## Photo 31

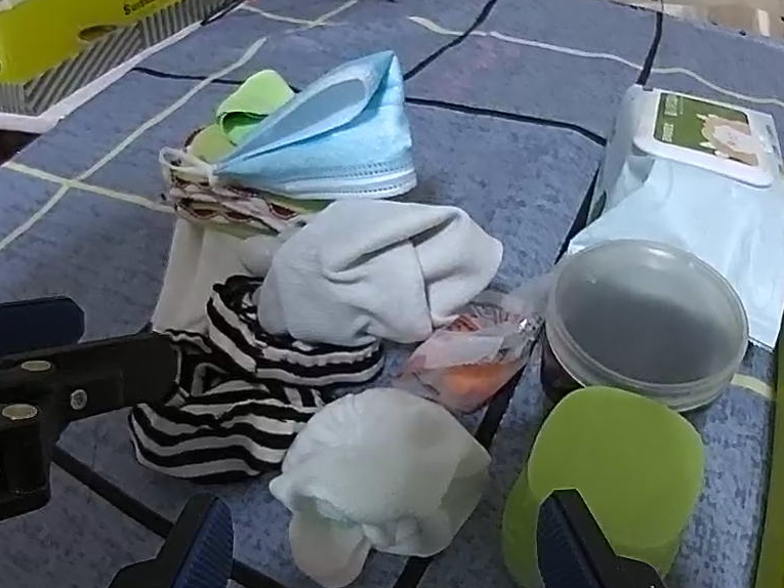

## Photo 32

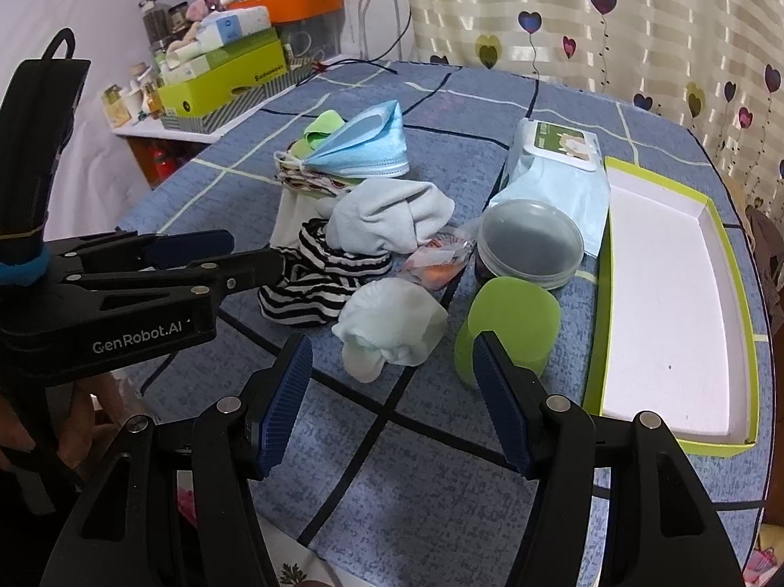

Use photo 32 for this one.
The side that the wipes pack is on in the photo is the right.
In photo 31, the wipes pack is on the right.
